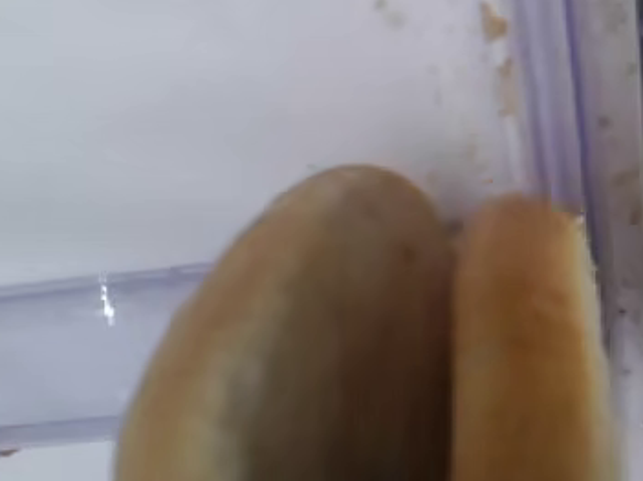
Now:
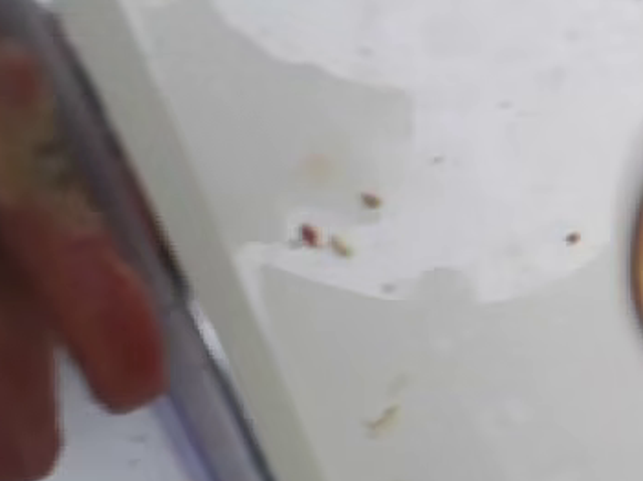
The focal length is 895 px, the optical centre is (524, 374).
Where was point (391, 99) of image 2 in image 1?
out of view
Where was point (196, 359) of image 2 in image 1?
out of view
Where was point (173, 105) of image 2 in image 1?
out of view
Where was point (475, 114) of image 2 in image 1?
out of view
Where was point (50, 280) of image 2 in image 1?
out of view
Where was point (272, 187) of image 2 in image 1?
out of view
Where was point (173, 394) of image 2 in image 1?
out of view
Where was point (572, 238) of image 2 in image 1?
out of view
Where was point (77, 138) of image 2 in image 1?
out of view
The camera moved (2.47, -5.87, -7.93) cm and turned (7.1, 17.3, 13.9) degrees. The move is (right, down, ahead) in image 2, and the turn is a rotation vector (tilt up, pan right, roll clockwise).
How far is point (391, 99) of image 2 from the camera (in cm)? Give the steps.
Match in image 1: out of view, so can't triangulate
Estimated depth ≈ 18.7 cm
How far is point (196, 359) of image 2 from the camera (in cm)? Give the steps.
Match in image 1: out of view, so can't triangulate
Estimated depth ≈ 19.9 cm
